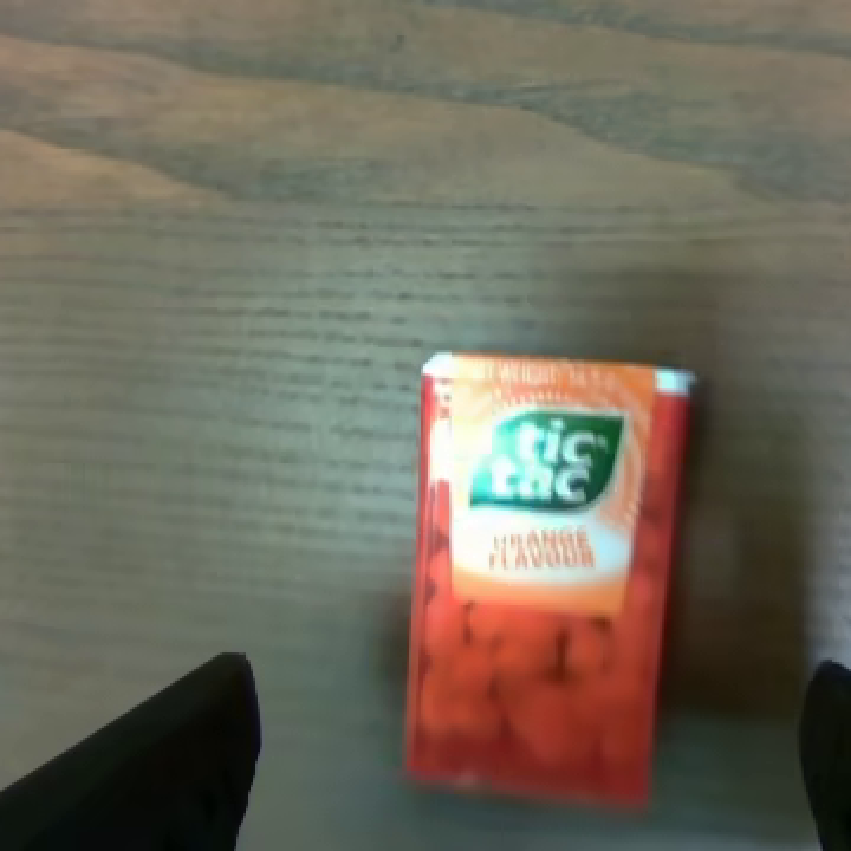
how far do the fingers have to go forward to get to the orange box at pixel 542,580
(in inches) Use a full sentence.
The fingertips would come level with the orange box at pixel 542,580 after a forward move of 0.7 in.
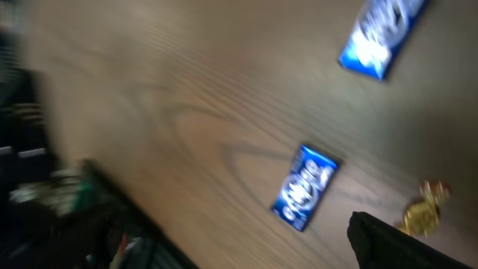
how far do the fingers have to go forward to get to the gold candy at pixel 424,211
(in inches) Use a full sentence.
The fingertips would come level with the gold candy at pixel 424,211 after a forward move of 2.6 in.
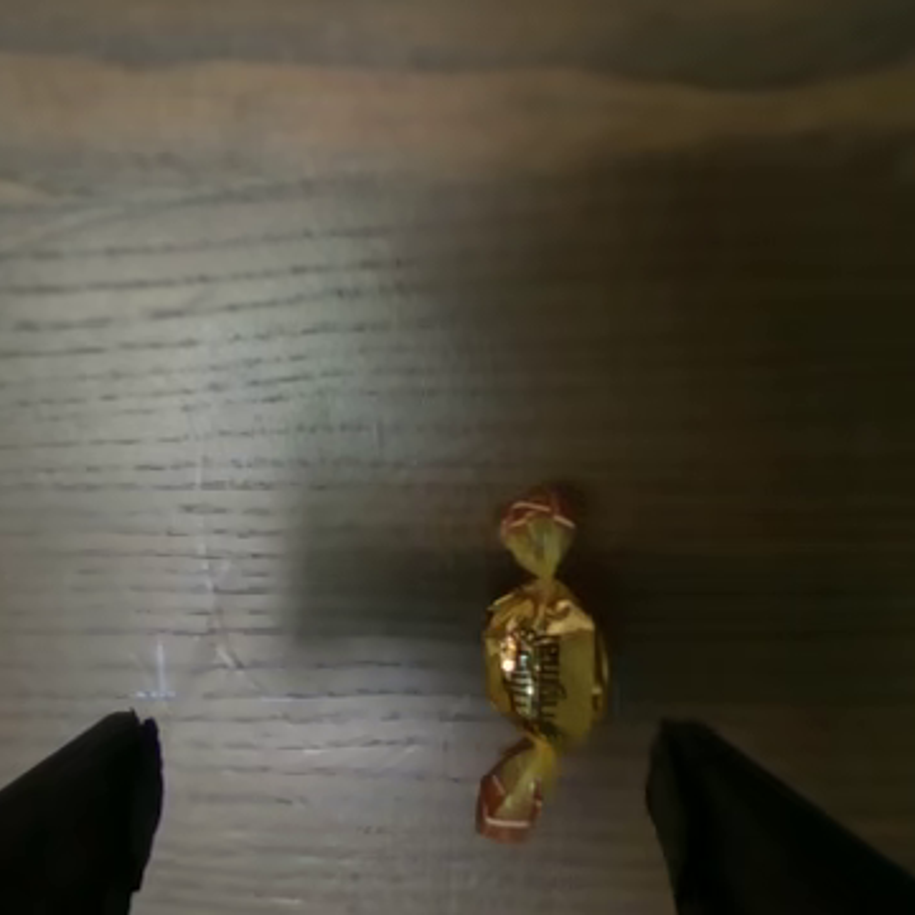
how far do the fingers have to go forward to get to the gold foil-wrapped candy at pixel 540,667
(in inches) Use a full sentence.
The fingertips would come level with the gold foil-wrapped candy at pixel 540,667 after a forward move of 1.0 in.
